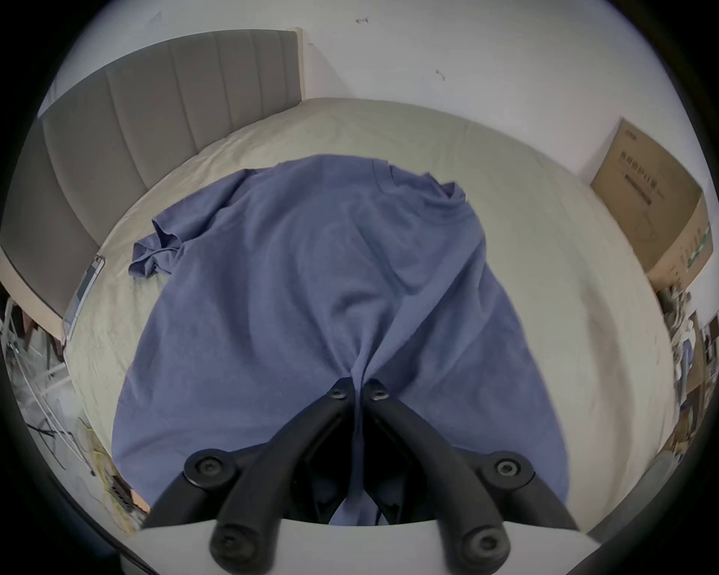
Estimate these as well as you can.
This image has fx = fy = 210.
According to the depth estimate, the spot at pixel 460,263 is 15.7 cm from the camera.
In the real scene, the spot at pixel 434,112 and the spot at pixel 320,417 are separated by 100.4 cm, point to point.
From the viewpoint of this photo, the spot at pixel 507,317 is 15.1 cm away.
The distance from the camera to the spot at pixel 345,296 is 14.2 cm.
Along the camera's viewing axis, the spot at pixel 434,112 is 63.5 cm out.
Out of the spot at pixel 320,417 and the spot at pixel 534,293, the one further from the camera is the spot at pixel 534,293.
